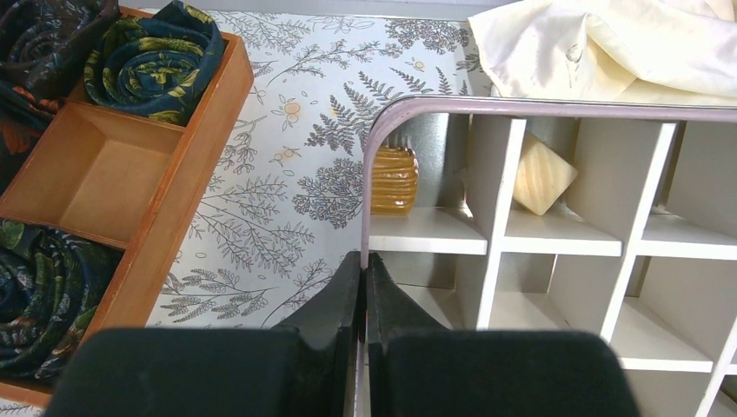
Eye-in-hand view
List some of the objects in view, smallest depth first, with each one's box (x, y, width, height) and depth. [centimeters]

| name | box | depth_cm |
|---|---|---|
| white compartment organizer | [362, 96, 375, 321] | 12.5 |
| brown ribbed object | [371, 146, 48, 69] | 14.2 |
| beige wooden block | [513, 132, 65, 83] | 14.5 |
| rolled dark floral cloth | [0, 220, 121, 161] | 19.6 |
| rolled dark floral cloth | [0, 81, 60, 113] | 23.3 |
| rolled dark floral cloth | [0, 0, 119, 98] | 26.4 |
| rolled dark floral cloth | [84, 1, 140, 125] | 27.8 |
| wooden compartment box | [0, 33, 253, 374] | 28.0 |
| cream cloth | [468, 0, 269, 106] | 31.2 |

